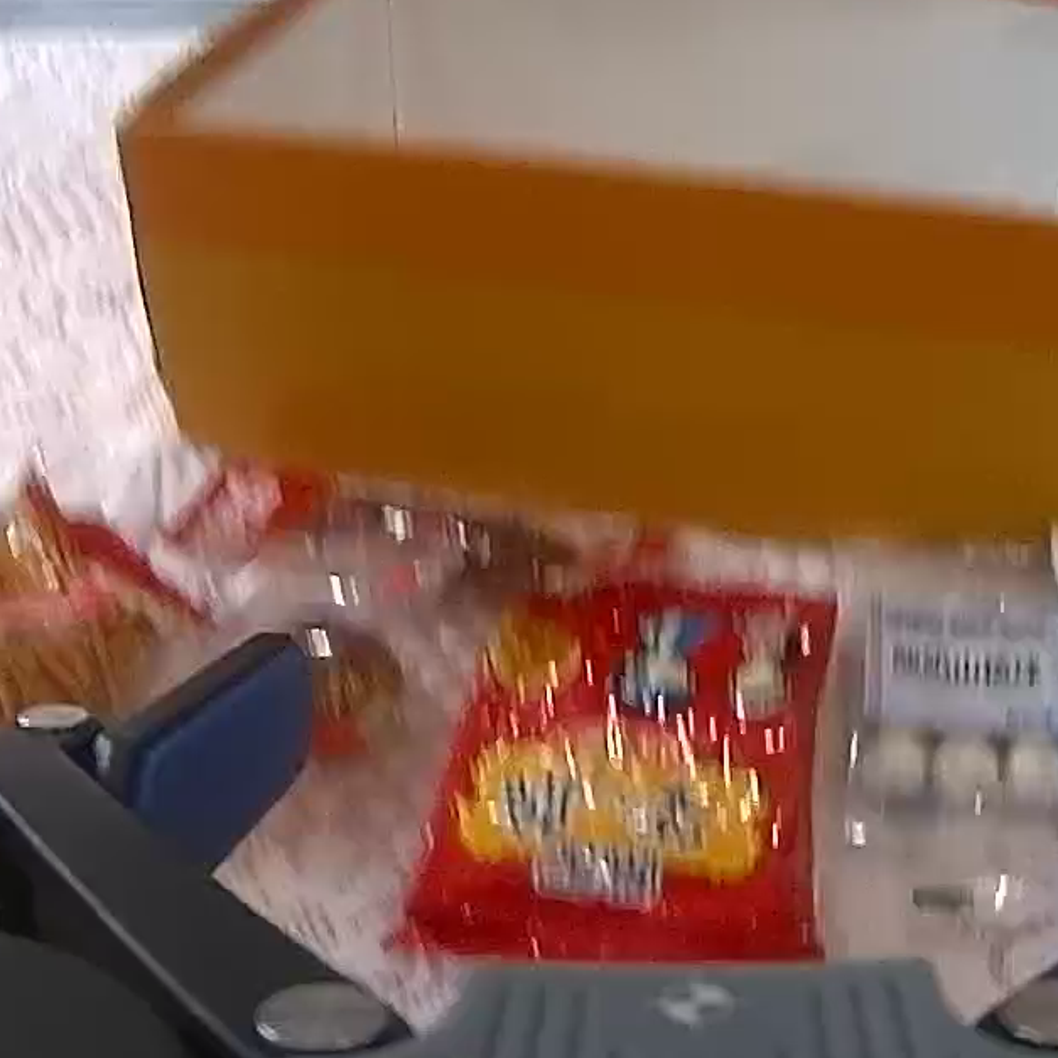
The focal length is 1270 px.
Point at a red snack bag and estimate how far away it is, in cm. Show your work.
Location: (628, 780)
Edge pixels: (449, 763), (812, 780)
Size in the image = √((812 - 449)² + (780 - 763)²) = 363 px
Real size ≈ 8.0 cm
Distance from the camera = focal length × real size / size in the image = 1270 × 8.0 / 363 = 28.0 cm
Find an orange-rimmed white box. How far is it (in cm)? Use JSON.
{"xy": [760, 232], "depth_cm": 30.2}
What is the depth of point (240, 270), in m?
0.333
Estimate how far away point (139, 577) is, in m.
0.285
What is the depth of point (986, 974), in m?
0.251
